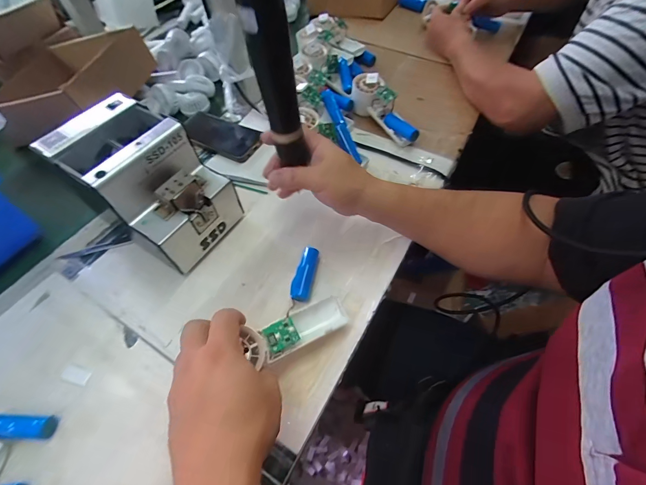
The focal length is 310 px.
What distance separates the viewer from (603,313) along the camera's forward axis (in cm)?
24.5

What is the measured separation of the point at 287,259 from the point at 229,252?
8.3 centimetres

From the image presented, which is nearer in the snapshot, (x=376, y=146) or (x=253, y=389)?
(x=253, y=389)

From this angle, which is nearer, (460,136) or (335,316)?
(335,316)

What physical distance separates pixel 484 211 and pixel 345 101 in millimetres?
344

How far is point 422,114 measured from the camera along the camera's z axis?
0.57 meters

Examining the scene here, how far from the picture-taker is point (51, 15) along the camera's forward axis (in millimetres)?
730

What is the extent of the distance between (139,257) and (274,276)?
0.641 ft

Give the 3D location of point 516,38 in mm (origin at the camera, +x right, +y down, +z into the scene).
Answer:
(446, -469, 714)

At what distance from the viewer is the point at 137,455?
31.2 cm

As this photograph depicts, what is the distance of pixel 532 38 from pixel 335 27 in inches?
17.86

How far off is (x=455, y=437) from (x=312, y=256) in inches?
10.09

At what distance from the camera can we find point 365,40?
28.28 inches

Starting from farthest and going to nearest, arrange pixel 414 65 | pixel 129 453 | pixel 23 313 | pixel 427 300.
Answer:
pixel 427 300, pixel 414 65, pixel 23 313, pixel 129 453

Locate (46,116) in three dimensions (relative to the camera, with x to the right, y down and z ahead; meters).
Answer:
(-0.465, -0.211, 0.520)

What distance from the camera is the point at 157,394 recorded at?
0.34 metres

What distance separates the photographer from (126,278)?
422 millimetres

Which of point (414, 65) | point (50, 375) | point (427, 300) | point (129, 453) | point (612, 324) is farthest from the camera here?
point (427, 300)

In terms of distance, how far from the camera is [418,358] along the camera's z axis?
24.00 inches

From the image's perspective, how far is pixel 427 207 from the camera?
356mm

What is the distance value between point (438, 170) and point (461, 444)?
1.219ft

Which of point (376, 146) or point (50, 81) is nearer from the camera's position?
point (376, 146)

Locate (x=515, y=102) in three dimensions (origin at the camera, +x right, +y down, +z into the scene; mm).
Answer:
(304, -221, 487)
